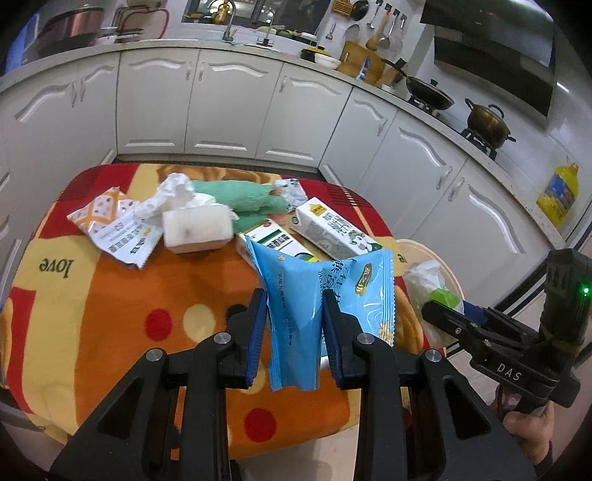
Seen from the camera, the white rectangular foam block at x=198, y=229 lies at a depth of 0.166 m.
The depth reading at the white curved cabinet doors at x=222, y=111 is 1.094 m.
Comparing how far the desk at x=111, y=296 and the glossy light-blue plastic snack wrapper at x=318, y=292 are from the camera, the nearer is the glossy light-blue plastic snack wrapper.
